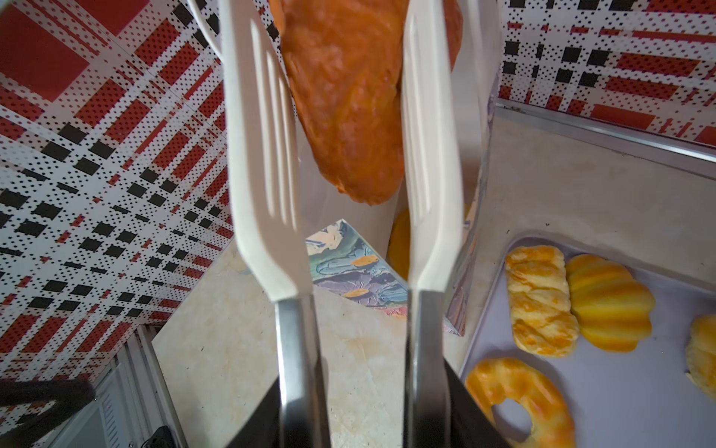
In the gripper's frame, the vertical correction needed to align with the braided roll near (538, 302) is 106 mm down.
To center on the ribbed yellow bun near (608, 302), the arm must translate right.
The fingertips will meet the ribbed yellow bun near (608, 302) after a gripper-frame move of 242 mm right, 91 mm down and 119 mm forward.
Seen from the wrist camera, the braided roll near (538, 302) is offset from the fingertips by 187 mm right.
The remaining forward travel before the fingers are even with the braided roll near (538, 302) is 135 mm.
